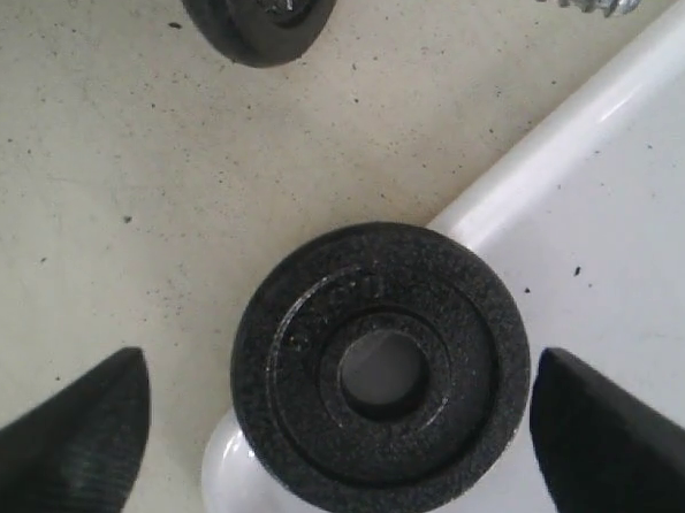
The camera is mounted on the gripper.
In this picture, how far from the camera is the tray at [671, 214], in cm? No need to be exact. Around 18 centimetres.
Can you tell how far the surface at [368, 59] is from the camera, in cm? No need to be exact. Looks like 19 centimetres.
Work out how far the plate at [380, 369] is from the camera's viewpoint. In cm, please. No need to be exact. The depth is 18 centimetres.
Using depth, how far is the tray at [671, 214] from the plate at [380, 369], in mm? About 107 millimetres.
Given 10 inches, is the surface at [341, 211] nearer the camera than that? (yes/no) yes
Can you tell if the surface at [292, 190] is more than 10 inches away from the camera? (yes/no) no
